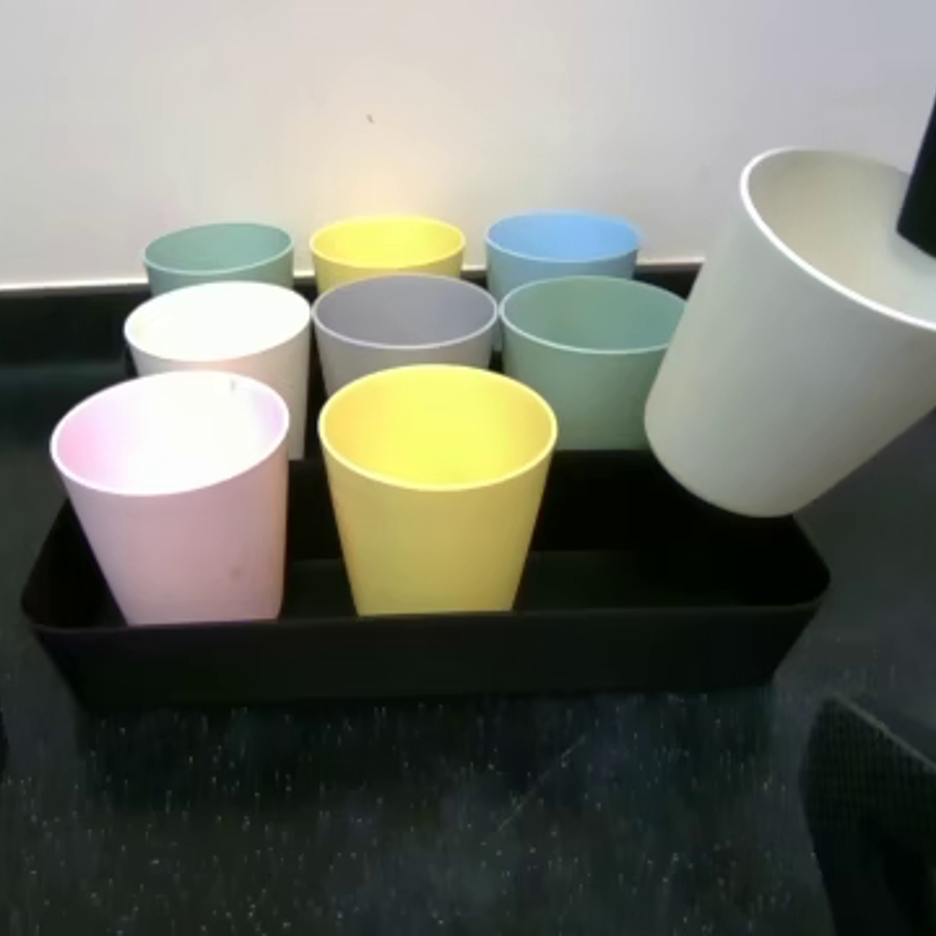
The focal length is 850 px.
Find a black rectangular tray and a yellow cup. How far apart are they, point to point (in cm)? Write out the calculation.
Black rectangular tray: pixel (633, 583), depth ≈ 32.8 cm
Yellow cup: pixel (438, 432), depth ≈ 30.5 cm
Difference in the image plane ≈ 9.7 cm
Depth difference = 32.8 - 30.5 = 2.3 cm
Distance = √(difference in the image plane² + depth difference²) = √(9.7² + 2.3²) = 10.0 cm
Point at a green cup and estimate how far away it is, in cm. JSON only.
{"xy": [588, 323], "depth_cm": 40.4}
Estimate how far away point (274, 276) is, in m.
0.46
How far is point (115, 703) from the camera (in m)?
0.29
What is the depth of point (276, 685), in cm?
28.1
